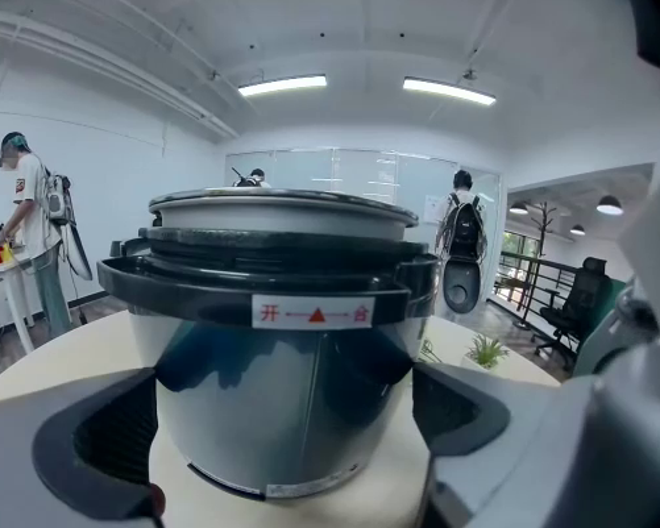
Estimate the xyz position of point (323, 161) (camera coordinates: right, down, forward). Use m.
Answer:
(-0.079, -1.954, 3.580)

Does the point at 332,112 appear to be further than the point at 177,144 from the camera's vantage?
Yes

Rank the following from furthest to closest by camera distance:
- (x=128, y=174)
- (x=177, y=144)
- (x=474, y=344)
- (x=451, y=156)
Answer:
(x=451, y=156) > (x=177, y=144) > (x=128, y=174) > (x=474, y=344)

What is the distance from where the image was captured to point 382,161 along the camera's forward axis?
3.48 meters

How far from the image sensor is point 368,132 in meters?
3.40

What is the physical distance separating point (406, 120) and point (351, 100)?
1.09m

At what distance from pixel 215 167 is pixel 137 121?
1.92 metres

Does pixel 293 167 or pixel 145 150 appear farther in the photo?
pixel 293 167

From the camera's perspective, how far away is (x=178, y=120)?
2.43m

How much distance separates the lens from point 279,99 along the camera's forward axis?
3355 mm

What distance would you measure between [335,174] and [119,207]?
11.690ft

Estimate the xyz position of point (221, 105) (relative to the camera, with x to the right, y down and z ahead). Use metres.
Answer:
(-2.091, -3.386, 3.157)

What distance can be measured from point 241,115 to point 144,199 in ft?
9.17

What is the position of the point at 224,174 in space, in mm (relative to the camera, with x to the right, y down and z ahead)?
(-2243, -2026, 3785)

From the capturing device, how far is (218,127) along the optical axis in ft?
9.77

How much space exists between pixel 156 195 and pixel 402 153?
4.27 m

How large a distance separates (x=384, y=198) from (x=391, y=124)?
1426 mm

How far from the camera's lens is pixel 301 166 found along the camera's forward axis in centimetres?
363.2

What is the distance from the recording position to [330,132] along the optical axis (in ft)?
11.36

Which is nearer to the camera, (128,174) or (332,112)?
(128,174)

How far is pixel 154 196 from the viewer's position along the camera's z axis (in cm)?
229.9

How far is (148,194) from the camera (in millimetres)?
2172

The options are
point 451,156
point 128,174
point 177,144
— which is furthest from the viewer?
point 451,156
